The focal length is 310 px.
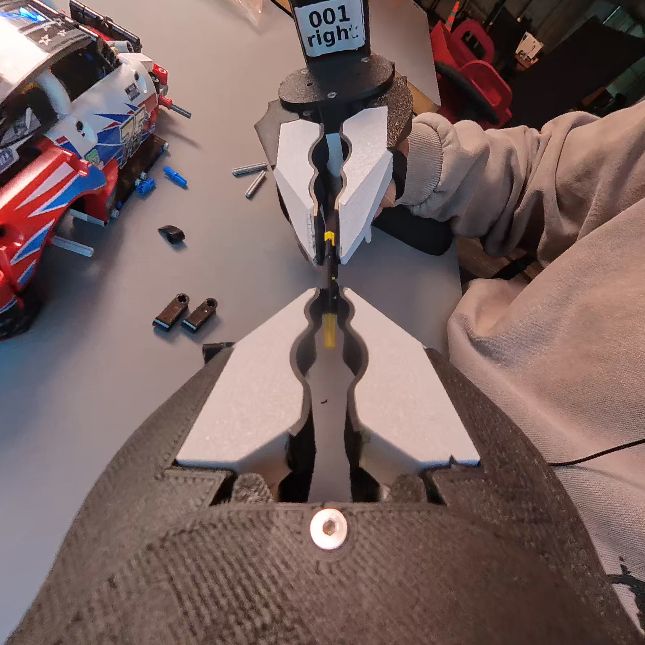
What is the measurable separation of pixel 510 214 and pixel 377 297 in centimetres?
19.3

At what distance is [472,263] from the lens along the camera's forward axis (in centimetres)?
40.9

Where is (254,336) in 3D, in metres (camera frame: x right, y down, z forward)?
(-0.022, 0.004, 0.101)

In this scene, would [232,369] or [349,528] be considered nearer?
[349,528]

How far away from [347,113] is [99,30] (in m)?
0.189

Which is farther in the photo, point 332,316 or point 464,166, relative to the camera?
point 464,166

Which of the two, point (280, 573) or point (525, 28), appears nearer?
point (280, 573)

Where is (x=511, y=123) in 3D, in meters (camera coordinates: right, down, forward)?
(0.572, -0.601, 0.900)

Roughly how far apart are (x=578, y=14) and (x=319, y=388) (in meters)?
6.407

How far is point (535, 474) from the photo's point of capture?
6.1 cm

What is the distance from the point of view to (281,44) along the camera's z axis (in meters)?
0.432

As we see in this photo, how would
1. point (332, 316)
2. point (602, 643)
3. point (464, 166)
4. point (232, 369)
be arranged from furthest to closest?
1. point (464, 166)
2. point (332, 316)
3. point (232, 369)
4. point (602, 643)

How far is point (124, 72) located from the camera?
0.588 feet

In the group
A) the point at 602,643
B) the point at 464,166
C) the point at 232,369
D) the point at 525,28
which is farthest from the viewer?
the point at 525,28

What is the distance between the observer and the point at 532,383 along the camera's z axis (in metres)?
0.207

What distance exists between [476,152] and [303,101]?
18.3cm

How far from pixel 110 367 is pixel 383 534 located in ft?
0.484

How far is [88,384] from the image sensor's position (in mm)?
141

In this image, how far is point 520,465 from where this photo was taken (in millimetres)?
63

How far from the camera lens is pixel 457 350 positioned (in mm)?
257

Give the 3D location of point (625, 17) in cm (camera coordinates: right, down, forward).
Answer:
(397.1, -399.6, 383.8)

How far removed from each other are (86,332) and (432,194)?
300 millimetres

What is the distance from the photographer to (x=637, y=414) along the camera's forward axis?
0.157 m
